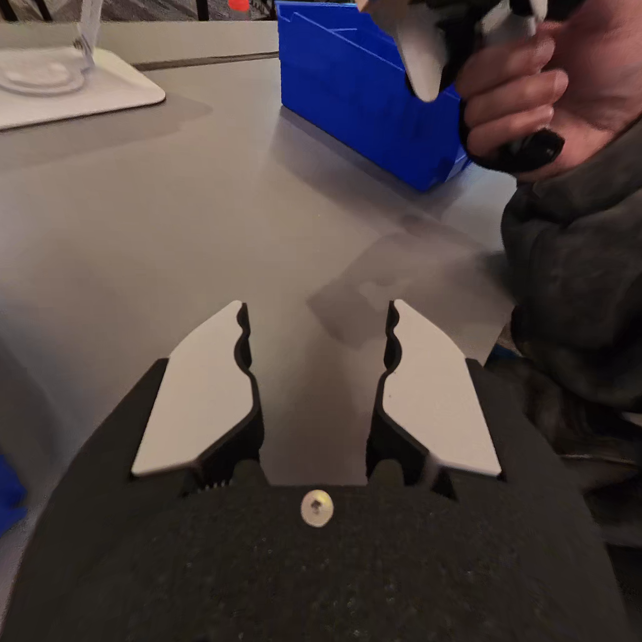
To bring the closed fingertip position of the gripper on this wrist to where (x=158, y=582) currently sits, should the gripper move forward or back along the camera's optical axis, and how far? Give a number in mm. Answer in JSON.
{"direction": "back", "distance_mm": 103}

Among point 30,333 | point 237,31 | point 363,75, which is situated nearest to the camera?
point 30,333

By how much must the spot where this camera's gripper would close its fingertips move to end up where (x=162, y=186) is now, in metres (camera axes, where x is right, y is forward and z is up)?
(-0.157, 0.125, 0.125)

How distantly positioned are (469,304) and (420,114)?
0.219m

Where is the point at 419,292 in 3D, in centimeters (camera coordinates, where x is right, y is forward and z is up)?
(9.5, 26.0, 2.8)

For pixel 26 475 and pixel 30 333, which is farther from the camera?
pixel 30 333

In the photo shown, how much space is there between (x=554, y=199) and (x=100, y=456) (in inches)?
12.44

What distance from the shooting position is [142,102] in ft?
1.096

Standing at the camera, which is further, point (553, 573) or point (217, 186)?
point (217, 186)

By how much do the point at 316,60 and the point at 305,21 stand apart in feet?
0.117

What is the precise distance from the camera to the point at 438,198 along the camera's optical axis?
0.359 meters

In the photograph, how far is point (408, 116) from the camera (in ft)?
1.013

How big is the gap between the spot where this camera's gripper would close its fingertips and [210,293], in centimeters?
11.4

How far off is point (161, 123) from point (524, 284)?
450 mm

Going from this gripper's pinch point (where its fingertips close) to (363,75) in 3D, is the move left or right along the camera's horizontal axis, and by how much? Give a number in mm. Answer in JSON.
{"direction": "right", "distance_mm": 50}

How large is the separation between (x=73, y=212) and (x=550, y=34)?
1.218 feet

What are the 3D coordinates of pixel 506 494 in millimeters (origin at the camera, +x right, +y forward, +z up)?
(38, 55, -35)

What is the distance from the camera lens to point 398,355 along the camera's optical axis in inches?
3.59

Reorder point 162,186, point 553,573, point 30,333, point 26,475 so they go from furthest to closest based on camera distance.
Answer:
1. point 162,186
2. point 30,333
3. point 26,475
4. point 553,573

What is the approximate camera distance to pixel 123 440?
0.065 metres

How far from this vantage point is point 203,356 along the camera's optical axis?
0.089m

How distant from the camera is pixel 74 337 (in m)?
0.177

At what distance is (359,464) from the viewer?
0.170 metres

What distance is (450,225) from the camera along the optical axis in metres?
0.331

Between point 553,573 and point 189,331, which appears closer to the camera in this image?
point 553,573

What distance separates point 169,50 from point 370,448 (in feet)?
2.140

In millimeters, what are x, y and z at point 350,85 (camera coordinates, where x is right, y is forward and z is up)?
(36, 328, 287)
